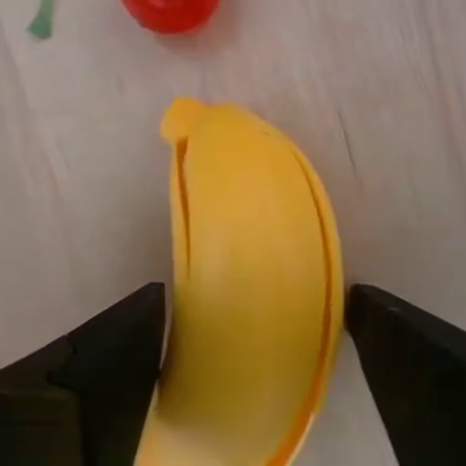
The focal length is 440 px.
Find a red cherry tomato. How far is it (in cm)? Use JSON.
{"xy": [172, 4], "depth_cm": 8.7}
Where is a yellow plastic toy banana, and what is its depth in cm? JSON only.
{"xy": [256, 316], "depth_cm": 8.1}
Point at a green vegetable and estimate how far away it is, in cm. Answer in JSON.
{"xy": [39, 27], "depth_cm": 9.6}
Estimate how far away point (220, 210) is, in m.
0.08
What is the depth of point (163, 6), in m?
0.09
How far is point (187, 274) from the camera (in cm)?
8.4
